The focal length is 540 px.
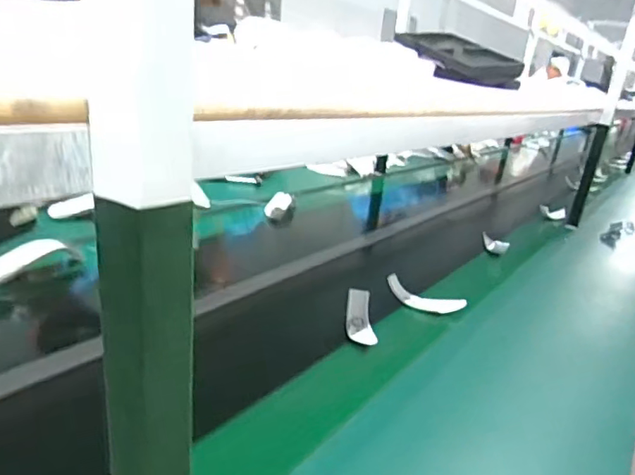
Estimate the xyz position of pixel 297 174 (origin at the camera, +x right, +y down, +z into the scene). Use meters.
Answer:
(-0.069, -0.260, 2.380)

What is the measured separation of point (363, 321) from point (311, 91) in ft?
4.609

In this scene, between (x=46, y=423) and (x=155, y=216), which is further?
(x=46, y=423)

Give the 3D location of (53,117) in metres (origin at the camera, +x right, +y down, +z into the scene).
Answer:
(-0.137, -0.062, 0.317)

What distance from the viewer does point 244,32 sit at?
220.3 cm

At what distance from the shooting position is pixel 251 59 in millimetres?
2215

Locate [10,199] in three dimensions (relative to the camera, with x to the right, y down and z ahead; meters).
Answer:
(-0.158, -0.018, 0.311)

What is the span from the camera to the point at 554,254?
1.787 m

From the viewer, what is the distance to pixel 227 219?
2691 millimetres

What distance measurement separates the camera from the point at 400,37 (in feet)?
7.400

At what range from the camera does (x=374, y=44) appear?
6.974 feet

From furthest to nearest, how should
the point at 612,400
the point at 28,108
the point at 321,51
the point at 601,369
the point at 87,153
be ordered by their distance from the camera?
the point at 321,51, the point at 601,369, the point at 612,400, the point at 87,153, the point at 28,108

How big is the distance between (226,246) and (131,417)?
2.218 m

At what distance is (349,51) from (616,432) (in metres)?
1.762

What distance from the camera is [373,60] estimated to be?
84.36 inches

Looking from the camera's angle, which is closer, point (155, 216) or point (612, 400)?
point (155, 216)

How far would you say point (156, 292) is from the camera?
354 millimetres

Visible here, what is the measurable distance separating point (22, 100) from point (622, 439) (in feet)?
2.730

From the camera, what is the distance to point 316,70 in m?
2.233

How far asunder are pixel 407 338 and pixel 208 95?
5.101 ft

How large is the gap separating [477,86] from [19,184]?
76.19 inches

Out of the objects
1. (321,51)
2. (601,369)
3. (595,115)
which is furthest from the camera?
(321,51)

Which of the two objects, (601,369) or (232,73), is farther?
(232,73)
